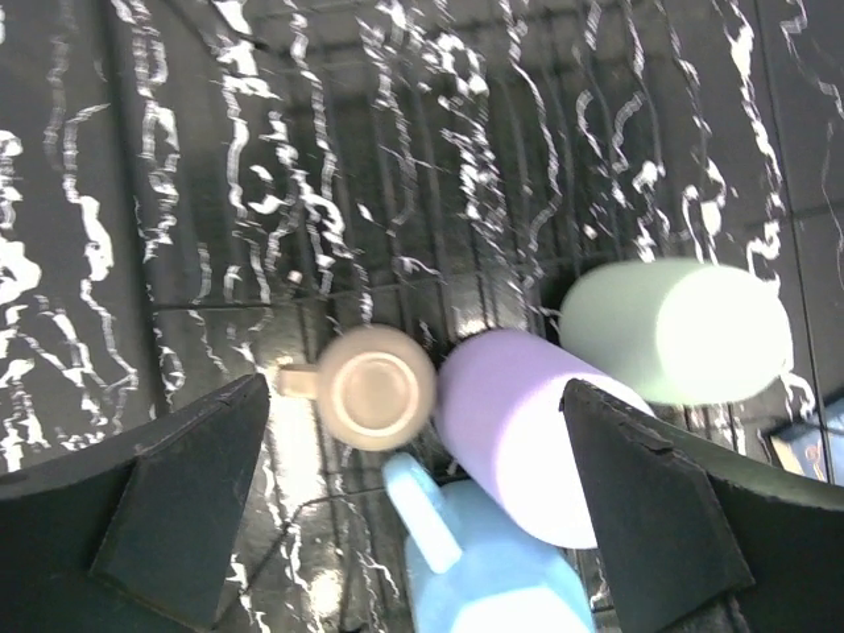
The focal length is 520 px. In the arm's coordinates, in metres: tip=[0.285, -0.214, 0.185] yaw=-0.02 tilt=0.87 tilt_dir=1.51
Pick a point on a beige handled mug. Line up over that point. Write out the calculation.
Beige handled mug: pixel (371, 383)
Spot straight below the gripper: (410, 363)
Offset right in the picture ≈ -0.019 m
Offset up in the picture ≈ -0.009 m
Picture right, in the arm's axes = (cos(yaw), sin(yaw)) = (cos(-0.02), sin(-0.02)) = (1.000, -0.020)
Picture up, in the arm's axes = (-sin(yaw), cos(yaw)) = (0.020, 1.000)
Move = offset right · picture right + offset up · picture up = -0.019 · (1.000, -0.020) + (-0.009) · (0.020, 1.000) = (-0.019, -0.009) m
Target = tip + move = (0.285, -0.214) + (-0.019, -0.009) = (0.266, -0.223) m
Length of the move = √((-0.019)² + (-0.009)²) = 0.021 m
Already lined up (within 0.02 m)? 0.021 ≥ 0.02, so no
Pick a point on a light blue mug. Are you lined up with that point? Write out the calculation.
Light blue mug: pixel (482, 574)
Spot straight below the gripper: (410, 363)
Offset right in the picture ≈ 0.029 m
Offset up in the picture ≈ -0.081 m
Picture right, in the arm's axes = (cos(yaw), sin(yaw)) = (cos(-0.02), sin(-0.02)) = (1.000, -0.020)
Picture up, in the arm's axes = (-sin(yaw), cos(yaw)) = (0.020, 1.000)
Move = offset right · picture right + offset up · picture up = 0.029 · (1.000, -0.020) + (-0.081) · (0.020, 1.000) = (0.027, -0.082) m
Target = tip + move = (0.285, -0.214) + (0.027, -0.082) = (0.312, -0.296) m
Length of the move = √(0.027² + (-0.082)²) = 0.086 m
Lined up (within 0.02 m)? 0.086 ≥ 0.02, so no
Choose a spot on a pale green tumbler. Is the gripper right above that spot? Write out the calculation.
Pale green tumbler: pixel (693, 332)
Spot straight below the gripper: (410, 363)
Offset right in the picture ≈ 0.108 m
Offset up in the picture ≈ 0.016 m
Picture right, in the arm's axes = (cos(yaw), sin(yaw)) = (cos(-0.02), sin(-0.02)) = (1.000, -0.020)
Picture up, in the arm's axes = (-sin(yaw), cos(yaw)) = (0.020, 1.000)
Move = offset right · picture right + offset up · picture up = 0.108 · (1.000, -0.020) + 0.016 · (0.020, 1.000) = (0.108, 0.014) m
Target = tip + move = (0.285, -0.214) + (0.108, 0.014) = (0.393, -0.200) m
Length of the move = √(0.108² + 0.014²) = 0.109 m
Lined up (within 0.02 m)? 0.109 ≥ 0.02, so no
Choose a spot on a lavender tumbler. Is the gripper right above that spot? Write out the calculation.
Lavender tumbler: pixel (503, 381)
Spot straight below the gripper: (410, 363)
Offset right in the picture ≈ 0.035 m
Offset up in the picture ≈ -0.003 m
Picture right, in the arm's axes = (cos(yaw), sin(yaw)) = (cos(-0.02), sin(-0.02)) = (1.000, -0.020)
Picture up, in the arm's axes = (-sin(yaw), cos(yaw)) = (0.020, 1.000)
Move = offset right · picture right + offset up · picture up = 0.035 · (1.000, -0.020) + (-0.003) · (0.020, 1.000) = (0.035, -0.004) m
Target = tip + move = (0.285, -0.214) + (0.035, -0.004) = (0.320, -0.218) m
Length of the move = √(0.035² + (-0.004)²) = 0.035 m
Lined up (within 0.02 m)? 0.035 ≥ 0.02, so no
